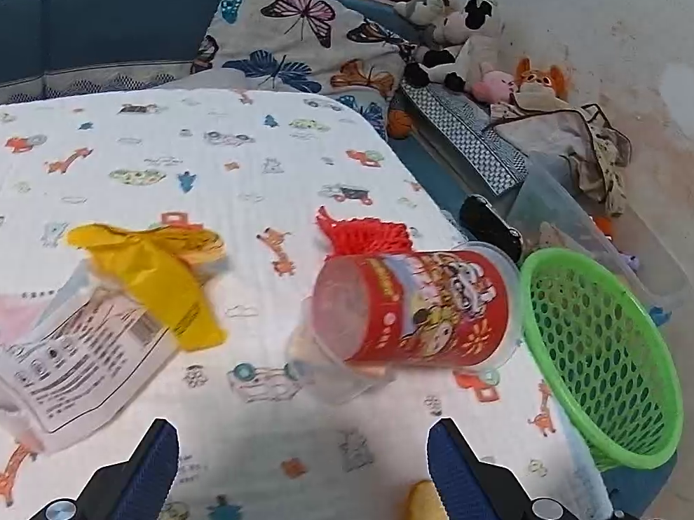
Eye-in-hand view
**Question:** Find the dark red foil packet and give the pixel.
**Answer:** No dark red foil packet in view

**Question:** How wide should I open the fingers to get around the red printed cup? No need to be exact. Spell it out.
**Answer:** Six centimetres

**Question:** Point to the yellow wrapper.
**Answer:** (161,273)

